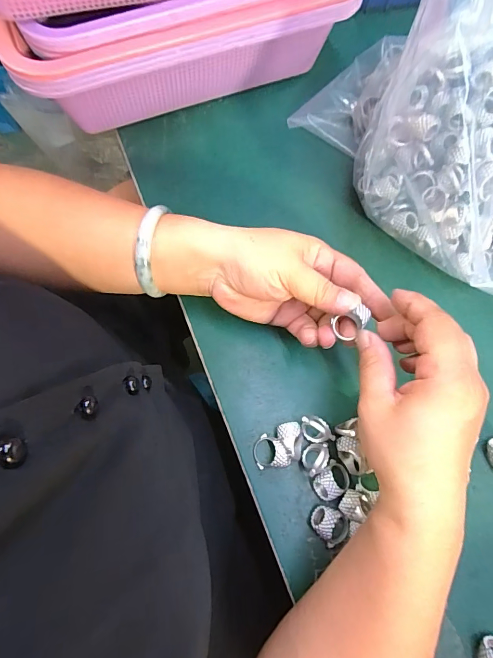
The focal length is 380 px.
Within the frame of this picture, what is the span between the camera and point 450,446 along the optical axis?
19.5cm

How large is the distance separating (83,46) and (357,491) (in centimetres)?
37.9

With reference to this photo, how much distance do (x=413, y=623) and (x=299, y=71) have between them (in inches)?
18.01

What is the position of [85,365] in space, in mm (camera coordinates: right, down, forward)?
(-85, 19, 203)

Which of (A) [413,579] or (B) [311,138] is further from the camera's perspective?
(B) [311,138]

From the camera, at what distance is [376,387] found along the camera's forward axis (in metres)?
0.226

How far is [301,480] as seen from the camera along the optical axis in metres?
0.289

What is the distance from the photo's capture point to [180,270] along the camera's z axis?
27.2 cm

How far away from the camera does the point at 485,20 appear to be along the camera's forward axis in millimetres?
302

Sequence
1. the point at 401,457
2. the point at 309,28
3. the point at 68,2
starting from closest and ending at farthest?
1. the point at 401,457
2. the point at 68,2
3. the point at 309,28

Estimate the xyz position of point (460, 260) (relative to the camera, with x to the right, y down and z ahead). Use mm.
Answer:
(175, -56, 313)

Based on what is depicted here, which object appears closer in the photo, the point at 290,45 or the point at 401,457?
the point at 401,457

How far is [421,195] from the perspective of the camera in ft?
1.005

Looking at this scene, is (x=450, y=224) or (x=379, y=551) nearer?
(x=379, y=551)

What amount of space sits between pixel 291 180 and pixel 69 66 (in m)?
0.201

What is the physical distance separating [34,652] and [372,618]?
15.9cm

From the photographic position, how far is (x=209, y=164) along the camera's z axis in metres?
0.369

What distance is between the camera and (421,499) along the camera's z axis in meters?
0.197

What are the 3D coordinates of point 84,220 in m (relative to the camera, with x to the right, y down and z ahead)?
(-0.117, -0.078, 0.275)

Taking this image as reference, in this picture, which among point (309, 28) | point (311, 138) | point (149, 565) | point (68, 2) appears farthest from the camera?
point (311, 138)

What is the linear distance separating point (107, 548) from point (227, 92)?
0.391 meters

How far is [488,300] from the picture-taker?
13.29 inches

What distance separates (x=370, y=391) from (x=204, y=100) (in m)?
0.327
